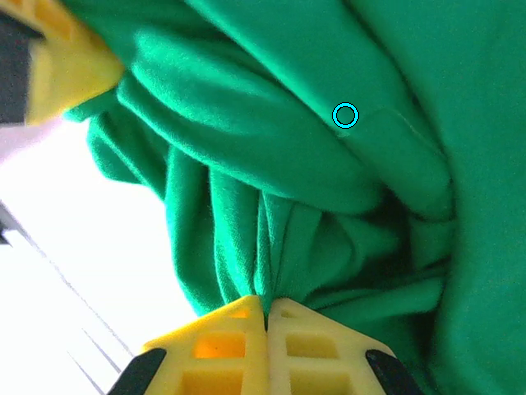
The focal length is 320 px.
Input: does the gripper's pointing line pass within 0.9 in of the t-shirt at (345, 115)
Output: no
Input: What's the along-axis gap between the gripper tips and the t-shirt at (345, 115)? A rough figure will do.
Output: 1 in
